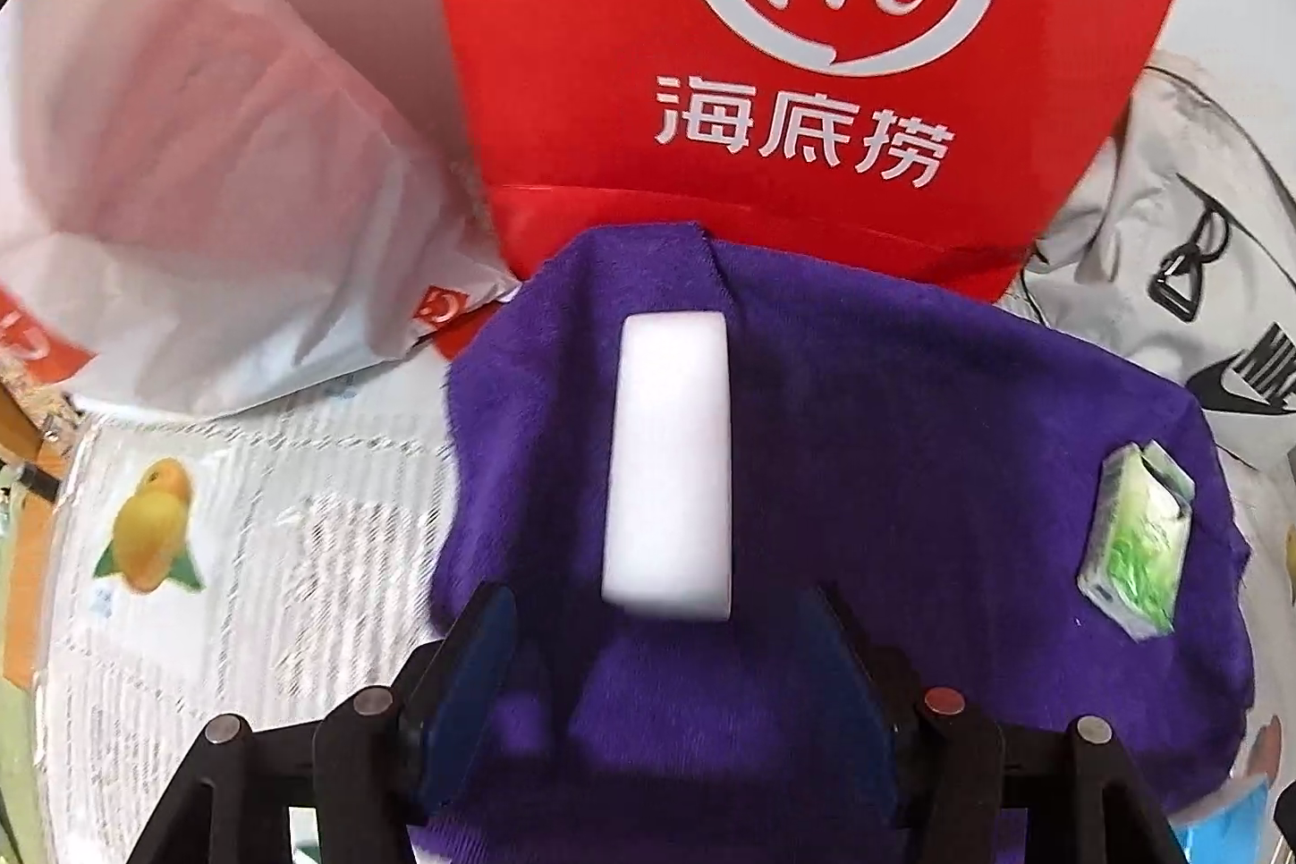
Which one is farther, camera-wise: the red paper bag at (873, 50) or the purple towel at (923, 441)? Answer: The purple towel
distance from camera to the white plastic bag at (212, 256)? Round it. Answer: Approximately 4 inches
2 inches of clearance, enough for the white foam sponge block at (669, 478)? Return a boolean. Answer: True
